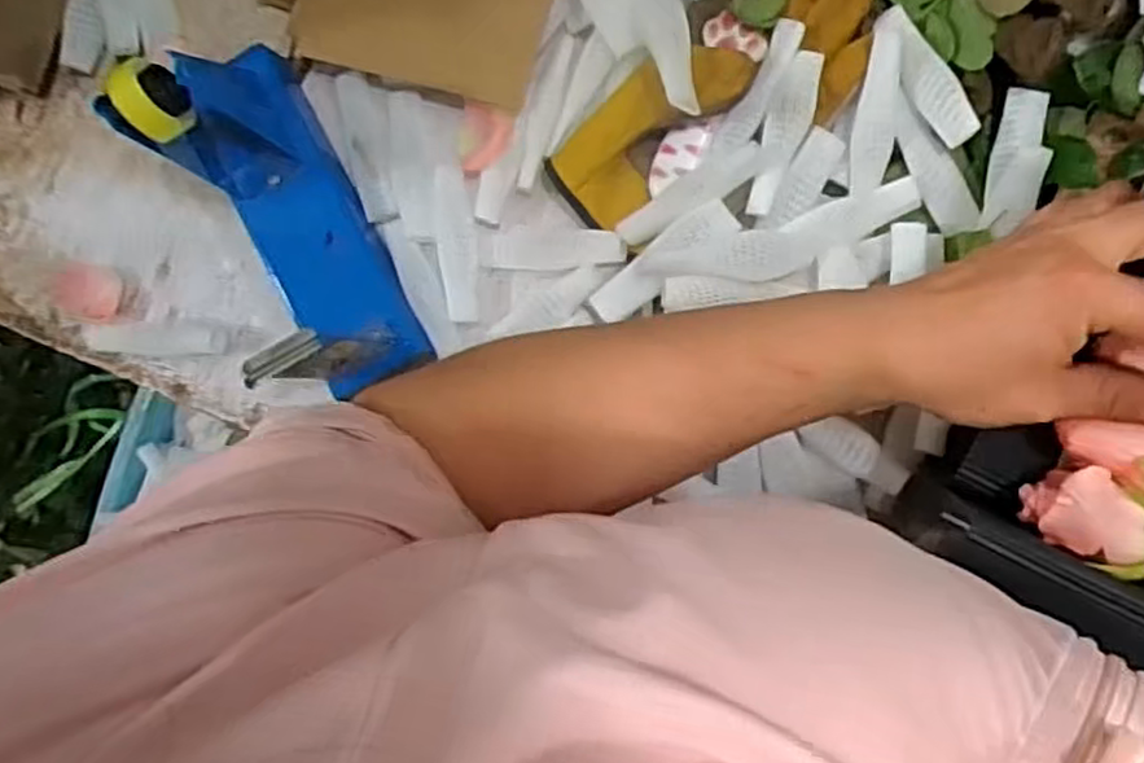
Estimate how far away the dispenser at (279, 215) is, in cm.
47.1
